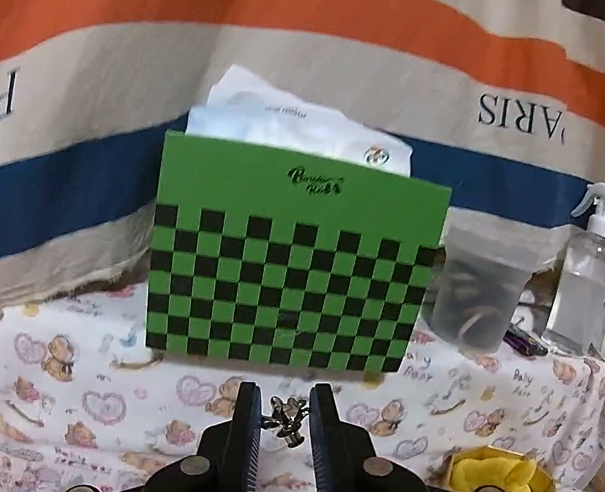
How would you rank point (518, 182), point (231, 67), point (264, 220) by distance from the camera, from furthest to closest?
point (518, 182)
point (231, 67)
point (264, 220)

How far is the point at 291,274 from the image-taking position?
0.716ft

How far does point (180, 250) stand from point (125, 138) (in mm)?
97

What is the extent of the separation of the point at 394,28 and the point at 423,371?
0.979 ft

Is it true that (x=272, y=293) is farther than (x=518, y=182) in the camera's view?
No

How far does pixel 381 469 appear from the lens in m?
0.07

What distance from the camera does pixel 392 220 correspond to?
0.22 meters

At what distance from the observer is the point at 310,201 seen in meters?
0.21

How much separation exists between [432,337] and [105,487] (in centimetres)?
31.5

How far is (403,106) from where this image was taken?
1.055 feet

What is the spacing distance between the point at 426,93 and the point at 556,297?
283 mm

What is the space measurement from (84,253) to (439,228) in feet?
0.81

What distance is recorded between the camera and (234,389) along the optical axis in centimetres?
25.1

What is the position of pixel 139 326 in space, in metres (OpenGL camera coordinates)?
(-0.113, -0.054, -0.239)

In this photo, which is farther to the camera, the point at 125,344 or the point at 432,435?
the point at 432,435

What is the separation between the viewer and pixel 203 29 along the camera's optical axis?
249 mm

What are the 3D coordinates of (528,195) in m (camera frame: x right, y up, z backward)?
(0.243, 0.061, -0.352)

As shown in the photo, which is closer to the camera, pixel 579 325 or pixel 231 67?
pixel 231 67

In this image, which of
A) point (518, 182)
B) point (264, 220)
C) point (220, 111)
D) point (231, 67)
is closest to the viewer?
point (264, 220)

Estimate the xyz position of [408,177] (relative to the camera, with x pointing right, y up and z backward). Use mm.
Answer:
(63, 41, -216)

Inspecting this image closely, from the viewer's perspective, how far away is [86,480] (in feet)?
0.74

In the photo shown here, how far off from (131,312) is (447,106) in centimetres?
33.3

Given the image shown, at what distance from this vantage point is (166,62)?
0.763 ft
